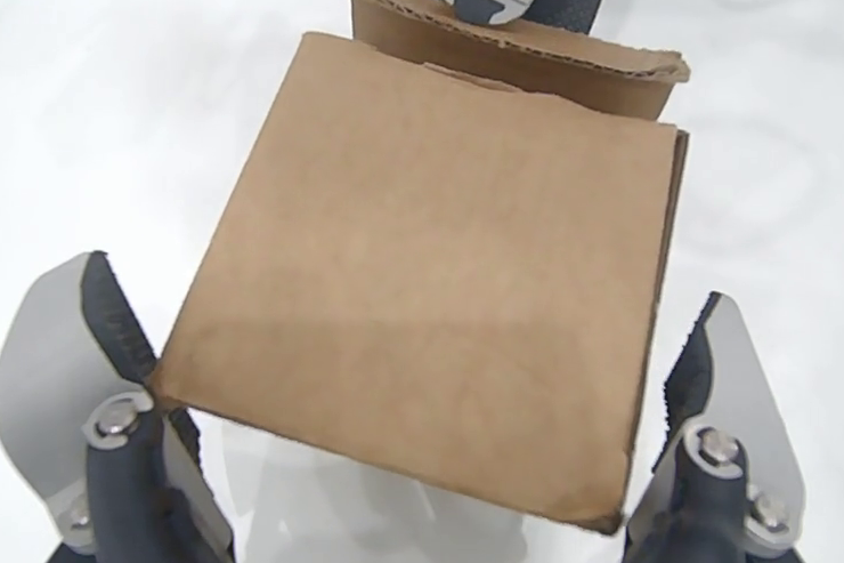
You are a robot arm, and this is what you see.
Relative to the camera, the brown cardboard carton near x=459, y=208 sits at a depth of 10.3cm.
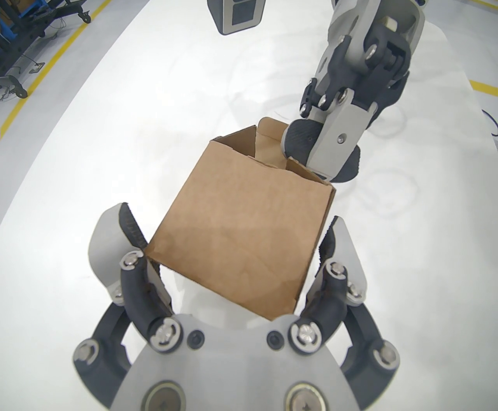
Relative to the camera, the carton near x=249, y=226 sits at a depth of 9.8cm.
